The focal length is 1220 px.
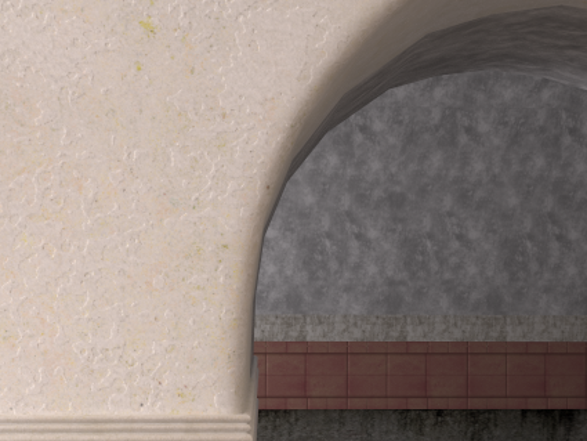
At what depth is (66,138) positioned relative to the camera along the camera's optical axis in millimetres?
3826

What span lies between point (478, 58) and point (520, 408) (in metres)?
6.30

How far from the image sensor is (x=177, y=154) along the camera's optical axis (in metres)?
3.84

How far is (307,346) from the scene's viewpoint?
12115 millimetres

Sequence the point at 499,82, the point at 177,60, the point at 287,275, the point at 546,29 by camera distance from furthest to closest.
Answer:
the point at 287,275, the point at 499,82, the point at 546,29, the point at 177,60

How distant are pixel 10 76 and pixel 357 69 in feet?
4.78

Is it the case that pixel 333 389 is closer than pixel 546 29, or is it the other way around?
pixel 546 29

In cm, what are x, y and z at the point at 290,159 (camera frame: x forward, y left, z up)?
(486, 1, 24)

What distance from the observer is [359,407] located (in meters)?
12.1

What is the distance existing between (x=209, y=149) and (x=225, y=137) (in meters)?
0.07

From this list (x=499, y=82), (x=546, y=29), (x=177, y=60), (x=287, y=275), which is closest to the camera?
(x=177, y=60)

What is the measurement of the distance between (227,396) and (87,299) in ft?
1.78

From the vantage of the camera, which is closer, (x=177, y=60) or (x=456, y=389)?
(x=177, y=60)

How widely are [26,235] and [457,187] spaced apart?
837 centimetres

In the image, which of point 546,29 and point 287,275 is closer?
point 546,29

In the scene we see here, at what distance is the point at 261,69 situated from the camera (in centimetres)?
377

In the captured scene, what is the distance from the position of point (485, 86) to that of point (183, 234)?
772 centimetres

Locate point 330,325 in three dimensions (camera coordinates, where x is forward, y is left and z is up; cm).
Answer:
(1212, -37, -104)

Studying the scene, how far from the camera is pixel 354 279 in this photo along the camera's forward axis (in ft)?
39.7

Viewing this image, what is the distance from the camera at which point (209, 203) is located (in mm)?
3886

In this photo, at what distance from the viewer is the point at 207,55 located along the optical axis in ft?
12.3

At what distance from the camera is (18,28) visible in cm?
371

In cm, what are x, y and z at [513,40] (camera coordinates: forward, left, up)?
(616, -111, 91)
